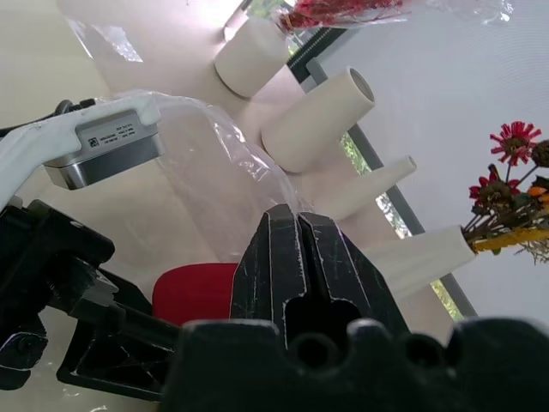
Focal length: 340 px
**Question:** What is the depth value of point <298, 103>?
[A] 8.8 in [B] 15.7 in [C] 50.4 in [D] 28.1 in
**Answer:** [B]

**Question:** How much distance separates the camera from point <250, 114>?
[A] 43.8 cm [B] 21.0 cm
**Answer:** [A]

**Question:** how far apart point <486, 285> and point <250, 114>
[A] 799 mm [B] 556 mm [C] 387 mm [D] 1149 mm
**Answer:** [B]

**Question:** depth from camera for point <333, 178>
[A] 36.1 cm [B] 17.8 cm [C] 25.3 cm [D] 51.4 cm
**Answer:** [D]

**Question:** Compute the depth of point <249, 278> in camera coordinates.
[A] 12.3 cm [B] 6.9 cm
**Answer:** [B]

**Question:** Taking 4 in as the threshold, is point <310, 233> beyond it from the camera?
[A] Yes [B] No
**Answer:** [B]

